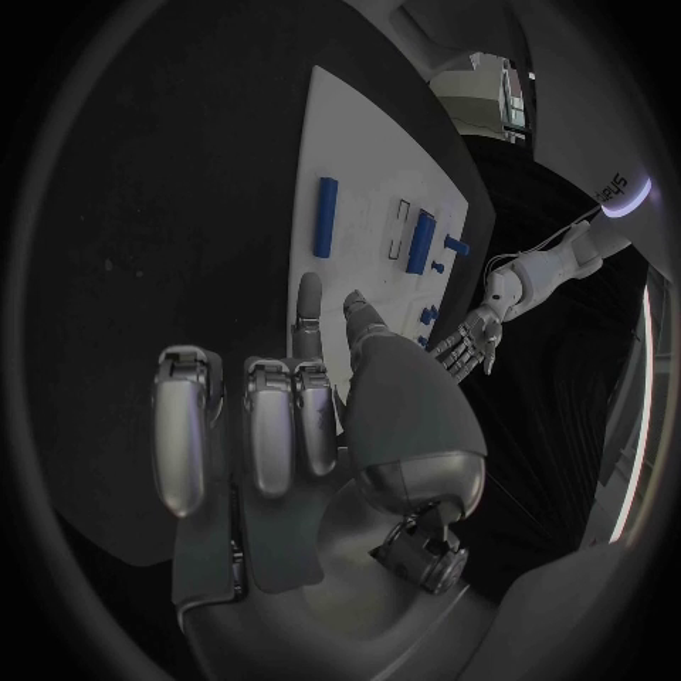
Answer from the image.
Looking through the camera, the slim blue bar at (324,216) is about 0.132m away.
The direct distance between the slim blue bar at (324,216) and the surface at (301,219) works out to 0.018m.
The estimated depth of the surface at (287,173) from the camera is 0.116m.
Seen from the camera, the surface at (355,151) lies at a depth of 0.134m.
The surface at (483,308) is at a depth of 0.392m.
